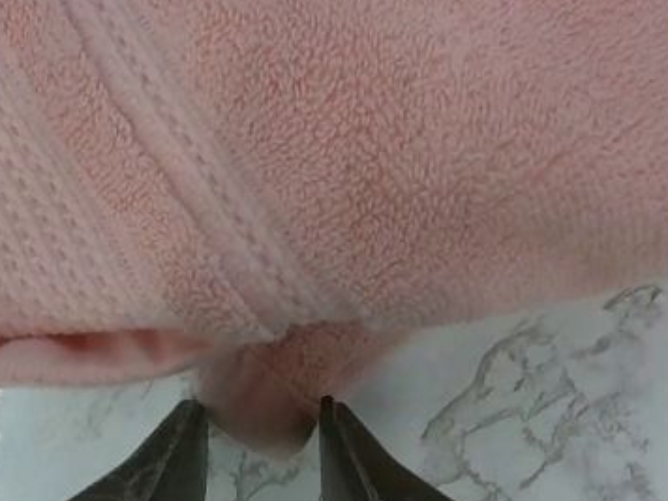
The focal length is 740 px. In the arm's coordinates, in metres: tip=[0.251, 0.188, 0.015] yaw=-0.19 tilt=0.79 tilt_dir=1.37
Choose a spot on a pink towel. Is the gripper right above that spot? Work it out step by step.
Pink towel: pixel (21, 124)
Where the gripper would land: (261, 420)
Error right in the image ≈ -0.037 m
Error up in the image ≈ 0.054 m
Image right, in the arm's axes = (cos(yaw), sin(yaw)) = (cos(-0.19), sin(-0.19)) = (0.982, -0.189)
Image up, in the arm's axes = (-sin(yaw), cos(yaw)) = (0.189, 0.982)
Move = error right × image right + error up × image up = -0.037 × (0.982, -0.189) + 0.054 × (0.189, 0.982) = (-0.026, 0.060) m
New position = tip + move = (0.251, 0.188) + (-0.026, 0.060) = (0.225, 0.248) m
Distance to move = √((-0.026)² + 0.060²) = 0.065 m
Lined up (within 0.02 m)? 0.065 ≥ 0.02, so no
